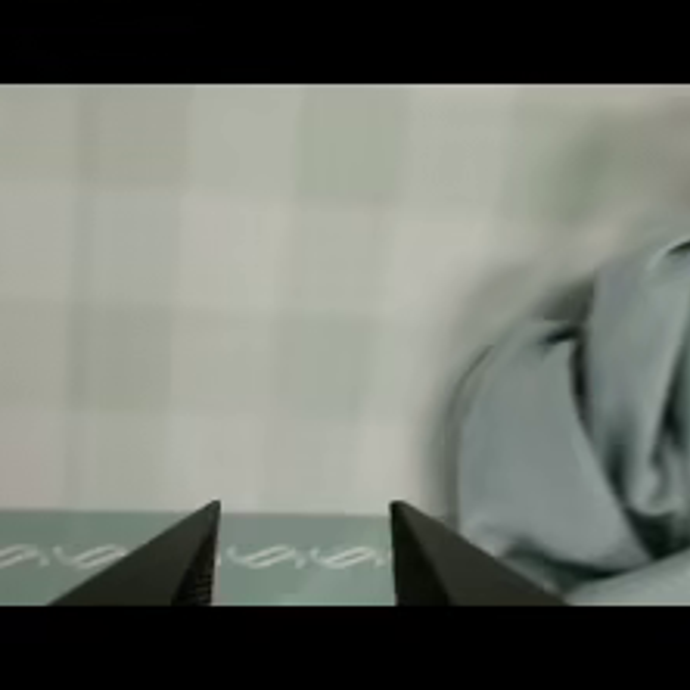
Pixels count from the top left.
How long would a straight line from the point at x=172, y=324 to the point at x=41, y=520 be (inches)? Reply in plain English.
The distance separating the point at x=172, y=324 and the point at x=41, y=520 is roughly 4.0 inches.
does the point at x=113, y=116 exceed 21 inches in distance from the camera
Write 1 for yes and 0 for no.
0
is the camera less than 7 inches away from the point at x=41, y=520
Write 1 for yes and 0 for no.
0
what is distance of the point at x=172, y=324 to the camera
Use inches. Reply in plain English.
The point at x=172, y=324 is at a depth of 11.3 inches.
